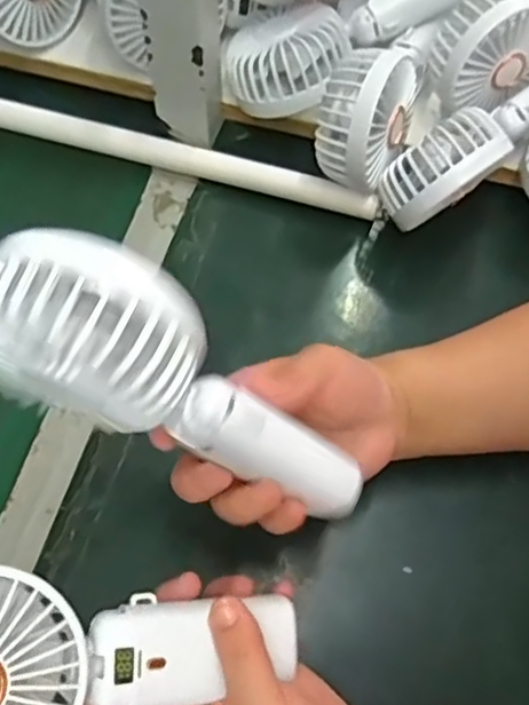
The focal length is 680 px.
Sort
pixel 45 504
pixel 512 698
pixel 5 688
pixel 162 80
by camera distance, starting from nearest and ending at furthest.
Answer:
pixel 5 688, pixel 512 698, pixel 45 504, pixel 162 80

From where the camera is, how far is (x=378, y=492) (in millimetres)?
411

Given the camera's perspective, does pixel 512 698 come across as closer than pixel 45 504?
Yes

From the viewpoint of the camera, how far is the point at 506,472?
0.425m

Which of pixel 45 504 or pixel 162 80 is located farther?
pixel 162 80

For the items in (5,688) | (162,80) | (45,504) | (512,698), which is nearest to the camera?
(5,688)

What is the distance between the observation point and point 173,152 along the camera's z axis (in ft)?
1.631

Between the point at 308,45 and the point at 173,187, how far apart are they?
0.136 m

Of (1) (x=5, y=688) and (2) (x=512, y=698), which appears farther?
(2) (x=512, y=698)

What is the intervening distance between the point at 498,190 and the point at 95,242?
36.8 cm

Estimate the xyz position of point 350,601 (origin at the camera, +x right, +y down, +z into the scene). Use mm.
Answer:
(50, 143, 382)

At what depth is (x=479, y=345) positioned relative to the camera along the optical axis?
377 millimetres

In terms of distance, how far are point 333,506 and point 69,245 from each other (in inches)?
6.58

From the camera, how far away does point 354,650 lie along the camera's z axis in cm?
37.4

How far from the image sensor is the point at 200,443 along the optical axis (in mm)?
294

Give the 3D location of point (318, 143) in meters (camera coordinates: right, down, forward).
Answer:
(0.036, -0.136, 0.448)

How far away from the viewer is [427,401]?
36.4 centimetres

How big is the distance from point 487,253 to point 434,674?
300mm

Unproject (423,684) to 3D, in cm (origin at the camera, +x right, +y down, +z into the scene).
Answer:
(8.8, 18.5, 36.8)

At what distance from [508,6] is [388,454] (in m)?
0.300

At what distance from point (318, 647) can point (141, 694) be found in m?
0.123

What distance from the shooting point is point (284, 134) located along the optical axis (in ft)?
1.719

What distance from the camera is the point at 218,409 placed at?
28.3 cm
